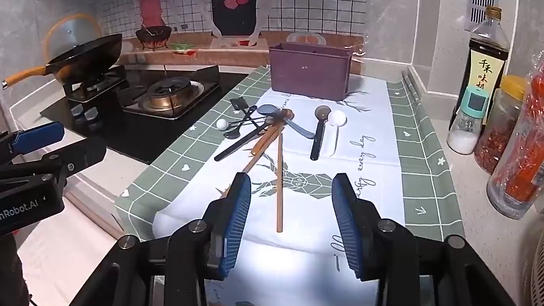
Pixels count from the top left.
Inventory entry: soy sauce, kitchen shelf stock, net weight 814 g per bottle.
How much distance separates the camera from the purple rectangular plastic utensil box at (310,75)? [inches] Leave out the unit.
21.2

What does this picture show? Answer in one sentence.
A kitchen counter with a stove on the left, cooking utensils and a purple box on a cloth in the middle, bottles and jars on the right, and black gripper fingers in front.

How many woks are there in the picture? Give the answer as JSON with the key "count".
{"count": 1}

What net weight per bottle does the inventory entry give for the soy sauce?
814 g per bottle

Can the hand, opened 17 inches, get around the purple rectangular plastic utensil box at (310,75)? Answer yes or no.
Yes

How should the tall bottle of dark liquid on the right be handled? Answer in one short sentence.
Grip it firmly around the body and keep it upright so it doesn't tip or spill.

